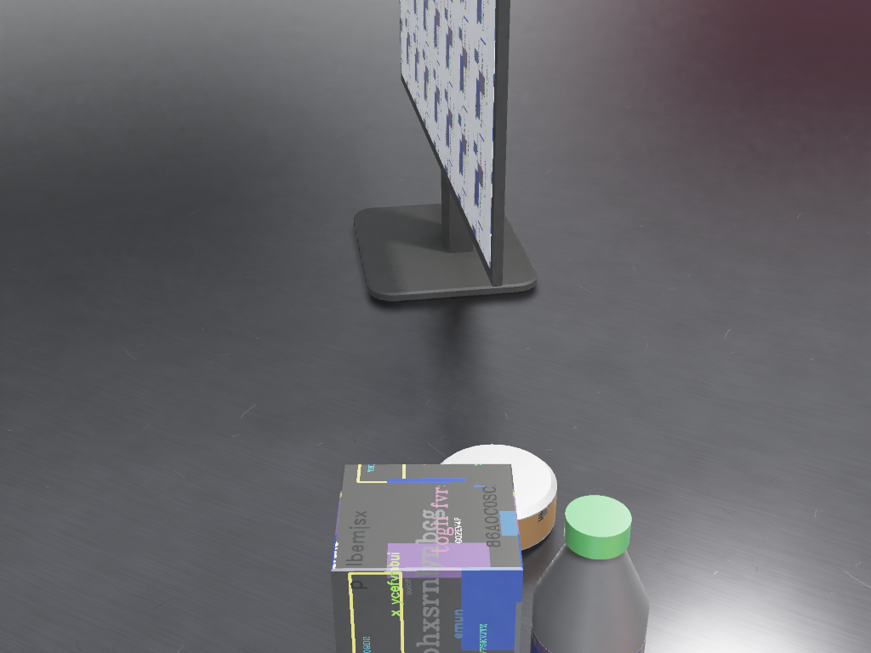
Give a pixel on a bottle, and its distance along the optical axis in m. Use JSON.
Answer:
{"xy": [591, 586], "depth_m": 0.483}

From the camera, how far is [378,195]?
4.161 feet

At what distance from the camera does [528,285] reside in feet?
3.421

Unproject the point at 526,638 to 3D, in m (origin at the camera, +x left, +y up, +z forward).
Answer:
(-0.055, -0.188, 0.641)

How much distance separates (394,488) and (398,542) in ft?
0.114

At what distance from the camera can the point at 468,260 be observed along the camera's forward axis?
108.6 cm

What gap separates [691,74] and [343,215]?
78.0 cm

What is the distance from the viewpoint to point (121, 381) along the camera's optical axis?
90.2 cm

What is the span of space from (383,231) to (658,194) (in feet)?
1.142

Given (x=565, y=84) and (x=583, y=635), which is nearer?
(x=583, y=635)

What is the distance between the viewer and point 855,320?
991 millimetres

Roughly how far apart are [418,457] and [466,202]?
0.235 m

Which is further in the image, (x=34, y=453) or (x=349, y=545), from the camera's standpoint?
(x=34, y=453)

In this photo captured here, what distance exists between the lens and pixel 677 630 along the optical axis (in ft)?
2.121

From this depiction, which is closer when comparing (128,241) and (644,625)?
(644,625)

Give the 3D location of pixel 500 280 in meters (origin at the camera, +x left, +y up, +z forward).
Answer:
(-0.050, 0.036, 0.825)

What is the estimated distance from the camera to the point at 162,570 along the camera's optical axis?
0.696 meters

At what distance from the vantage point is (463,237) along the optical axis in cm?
109.5
